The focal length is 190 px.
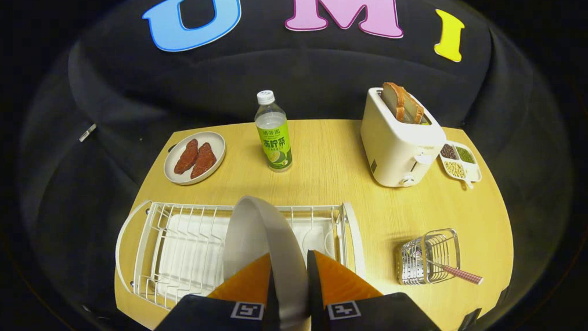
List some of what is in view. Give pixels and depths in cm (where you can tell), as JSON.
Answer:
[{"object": "white wire dish rack", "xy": [180, 247]}, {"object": "spoon", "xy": [457, 272]}, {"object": "white toaster", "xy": [401, 143], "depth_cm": 29.0}, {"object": "green-labelled bottle", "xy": [272, 131], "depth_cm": 35.4}, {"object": "white plate", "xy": [259, 236]}, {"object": "small wire basket", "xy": [431, 257]}]

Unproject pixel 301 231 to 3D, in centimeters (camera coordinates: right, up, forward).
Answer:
(1.4, -14.4, 33.9)

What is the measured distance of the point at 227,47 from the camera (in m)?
0.417

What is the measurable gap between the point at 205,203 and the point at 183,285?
0.731ft

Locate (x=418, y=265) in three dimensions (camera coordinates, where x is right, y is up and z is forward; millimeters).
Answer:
(213, -189, 229)

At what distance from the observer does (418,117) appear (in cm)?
30.9

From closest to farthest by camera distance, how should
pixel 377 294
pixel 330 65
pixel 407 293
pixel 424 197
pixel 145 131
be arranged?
pixel 377 294, pixel 407 293, pixel 424 197, pixel 330 65, pixel 145 131

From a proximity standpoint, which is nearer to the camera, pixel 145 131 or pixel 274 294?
pixel 274 294

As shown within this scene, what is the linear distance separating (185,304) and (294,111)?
641 mm

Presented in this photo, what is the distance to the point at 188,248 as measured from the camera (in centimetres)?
30.9

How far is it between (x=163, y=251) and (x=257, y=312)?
0.389 metres

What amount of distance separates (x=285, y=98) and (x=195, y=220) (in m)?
0.482

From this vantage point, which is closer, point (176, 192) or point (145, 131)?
point (176, 192)

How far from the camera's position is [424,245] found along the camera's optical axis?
213 mm

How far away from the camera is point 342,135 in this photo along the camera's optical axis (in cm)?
54.0

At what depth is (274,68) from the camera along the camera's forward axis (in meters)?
0.493

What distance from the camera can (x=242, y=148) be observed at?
0.524m

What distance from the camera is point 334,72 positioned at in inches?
19.91
